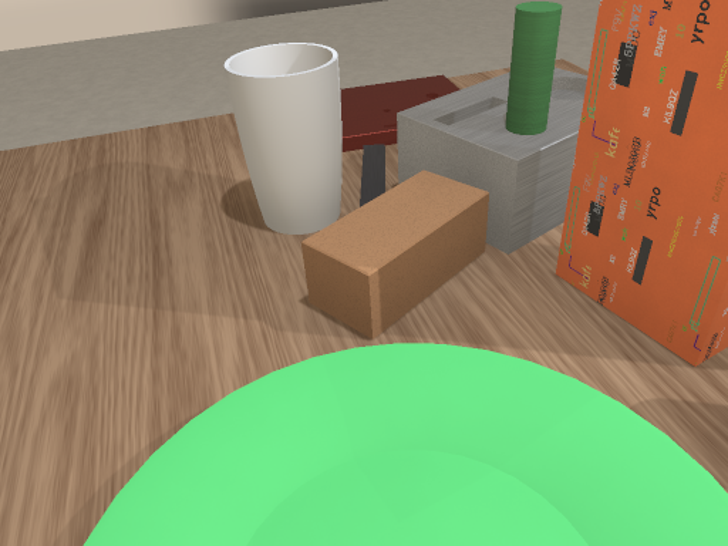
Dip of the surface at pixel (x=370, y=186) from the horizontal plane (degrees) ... 0°
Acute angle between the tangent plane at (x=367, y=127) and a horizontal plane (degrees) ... 2°
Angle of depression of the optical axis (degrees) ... 36°
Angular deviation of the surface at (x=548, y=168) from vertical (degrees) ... 0°
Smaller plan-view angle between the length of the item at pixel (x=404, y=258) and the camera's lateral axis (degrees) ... 47°
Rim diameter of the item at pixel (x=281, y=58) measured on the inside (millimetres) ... 54 mm
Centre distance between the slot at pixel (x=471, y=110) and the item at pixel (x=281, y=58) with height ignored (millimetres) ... 104 mm
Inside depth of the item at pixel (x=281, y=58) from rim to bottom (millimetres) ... 89 mm
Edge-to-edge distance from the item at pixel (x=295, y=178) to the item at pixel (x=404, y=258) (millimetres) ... 41 mm
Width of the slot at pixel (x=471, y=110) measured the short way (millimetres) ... 12 mm
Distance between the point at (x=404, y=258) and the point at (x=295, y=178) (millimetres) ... 92 mm
